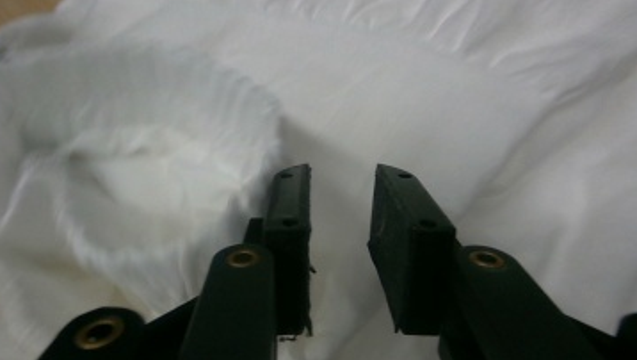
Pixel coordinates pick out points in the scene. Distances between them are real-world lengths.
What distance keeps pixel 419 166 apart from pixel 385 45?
89mm

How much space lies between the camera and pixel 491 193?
0.18m

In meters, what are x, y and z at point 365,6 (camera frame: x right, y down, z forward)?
(0.031, -0.115, 0.258)

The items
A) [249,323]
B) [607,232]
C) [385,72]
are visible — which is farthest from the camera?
[385,72]

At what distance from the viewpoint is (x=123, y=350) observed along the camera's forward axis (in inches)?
2.18

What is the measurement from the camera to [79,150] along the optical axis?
8.28 inches

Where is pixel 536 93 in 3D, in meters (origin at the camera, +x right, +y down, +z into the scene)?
(0.106, -0.042, 0.192)

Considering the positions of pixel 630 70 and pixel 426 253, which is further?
pixel 630 70

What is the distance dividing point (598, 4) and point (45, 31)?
0.41 m

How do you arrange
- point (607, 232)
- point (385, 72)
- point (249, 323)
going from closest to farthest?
point (249, 323) → point (607, 232) → point (385, 72)

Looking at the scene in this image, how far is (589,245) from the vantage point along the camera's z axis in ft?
0.51

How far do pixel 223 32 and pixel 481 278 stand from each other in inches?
10.39

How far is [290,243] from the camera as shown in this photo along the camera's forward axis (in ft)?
0.25

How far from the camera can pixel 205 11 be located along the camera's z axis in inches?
11.62

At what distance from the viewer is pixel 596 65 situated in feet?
0.63

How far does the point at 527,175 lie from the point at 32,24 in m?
0.41

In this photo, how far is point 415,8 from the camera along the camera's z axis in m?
0.24

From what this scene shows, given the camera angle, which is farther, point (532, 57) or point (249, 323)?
point (532, 57)

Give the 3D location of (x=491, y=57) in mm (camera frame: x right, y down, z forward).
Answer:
(93, -66, 211)

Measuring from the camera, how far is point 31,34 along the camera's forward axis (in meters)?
0.33

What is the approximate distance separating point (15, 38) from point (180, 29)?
0.17 m

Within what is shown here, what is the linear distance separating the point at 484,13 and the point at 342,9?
3.52 inches

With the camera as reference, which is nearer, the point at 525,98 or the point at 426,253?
the point at 426,253
